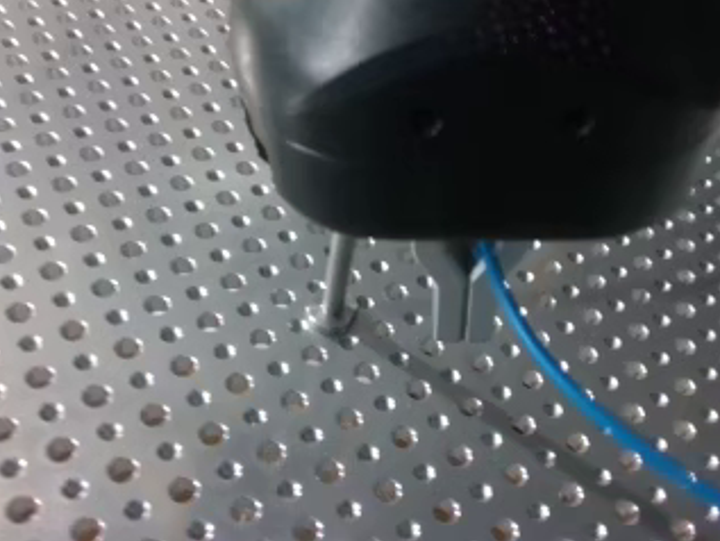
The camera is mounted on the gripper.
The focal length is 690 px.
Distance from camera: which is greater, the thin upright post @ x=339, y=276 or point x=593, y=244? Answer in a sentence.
Measured from the camera, the farther of the thin upright post @ x=339, y=276 and point x=593, y=244 is point x=593, y=244.
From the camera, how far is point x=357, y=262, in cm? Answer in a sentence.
The range from the camera to point x=357, y=262 is 28.3 cm.
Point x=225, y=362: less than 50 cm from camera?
Yes.
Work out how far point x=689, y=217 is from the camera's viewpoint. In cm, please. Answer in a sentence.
Point x=689, y=217 has a depth from the camera of 32.5 cm.
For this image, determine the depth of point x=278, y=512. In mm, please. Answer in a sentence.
Seen from the camera, point x=278, y=512 lies at a depth of 216 mm.
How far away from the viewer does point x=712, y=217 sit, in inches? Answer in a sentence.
Point x=712, y=217 is at a depth of 12.9 in.
